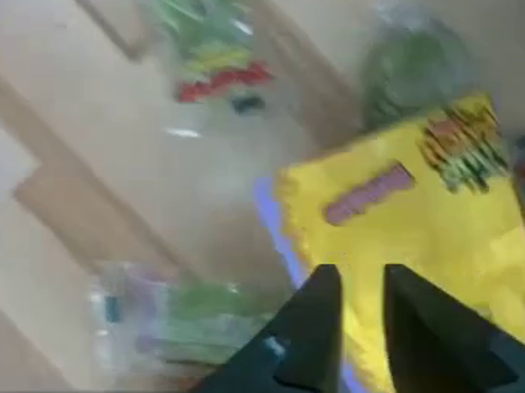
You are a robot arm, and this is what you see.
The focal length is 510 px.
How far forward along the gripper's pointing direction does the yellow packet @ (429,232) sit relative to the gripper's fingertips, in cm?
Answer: 1.7 cm along the approach axis.
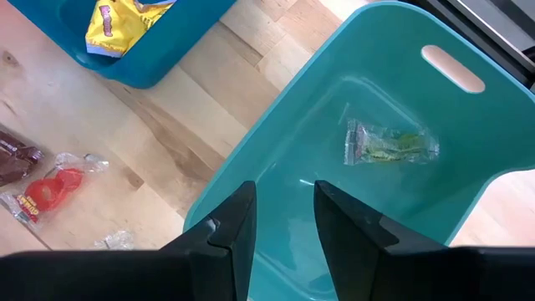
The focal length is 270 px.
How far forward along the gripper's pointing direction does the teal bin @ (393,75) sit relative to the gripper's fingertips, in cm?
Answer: 12.4 cm along the approach axis.
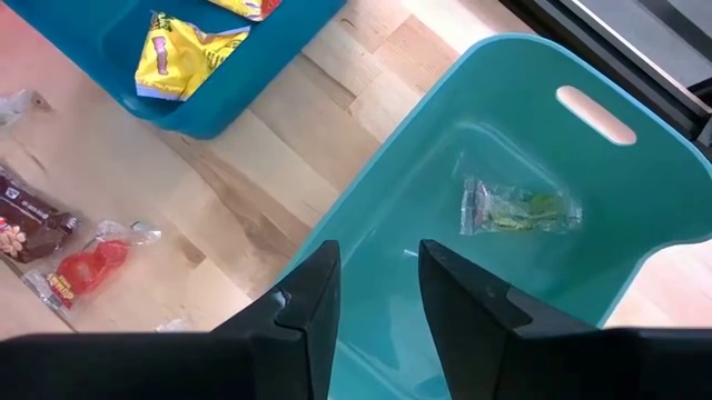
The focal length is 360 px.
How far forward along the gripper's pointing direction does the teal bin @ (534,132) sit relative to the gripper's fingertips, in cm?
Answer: 12.8 cm along the approach axis.
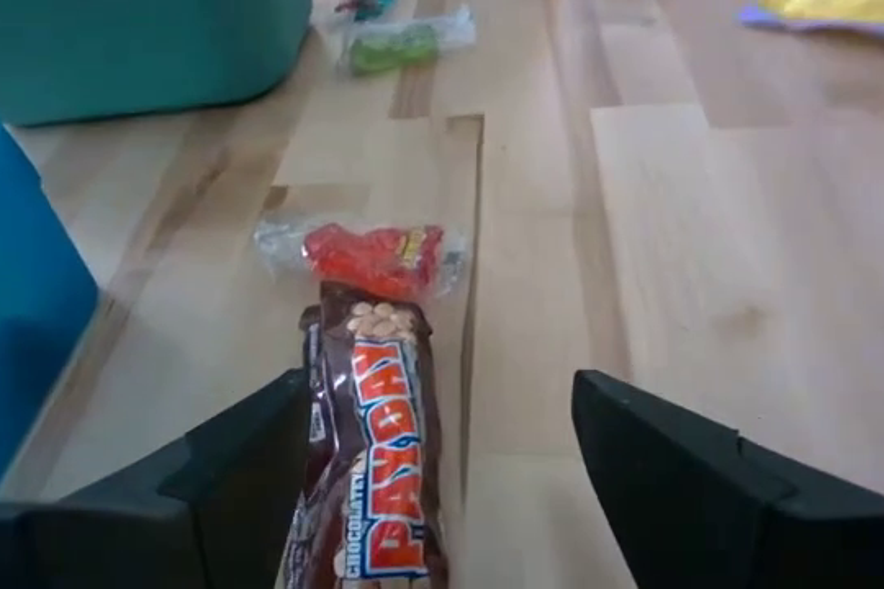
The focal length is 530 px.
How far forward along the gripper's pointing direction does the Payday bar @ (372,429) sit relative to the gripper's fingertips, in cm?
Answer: 0.8 cm along the approach axis.
